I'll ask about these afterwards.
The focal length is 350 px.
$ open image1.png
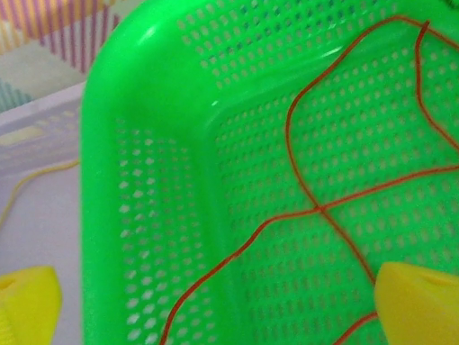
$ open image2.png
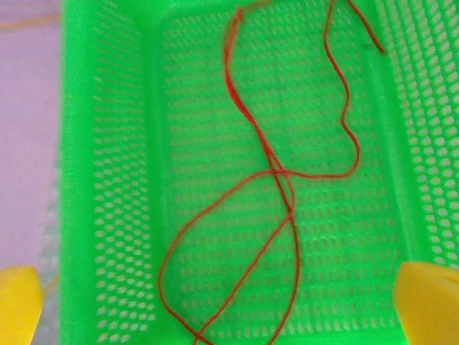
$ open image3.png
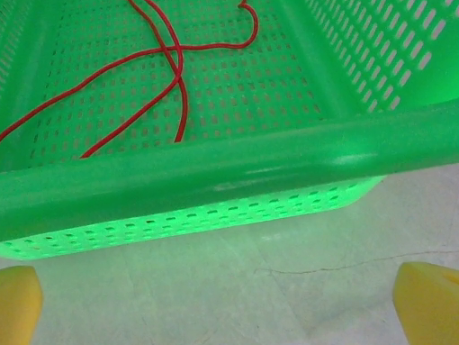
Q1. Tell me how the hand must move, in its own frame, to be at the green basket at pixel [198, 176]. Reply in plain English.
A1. Getting the fingertips onto the green basket at pixel [198, 176] requires moving 0.4 centimetres to the left, 3.4 centimetres up and 0.2 centimetres back.

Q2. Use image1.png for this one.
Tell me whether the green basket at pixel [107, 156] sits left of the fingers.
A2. yes

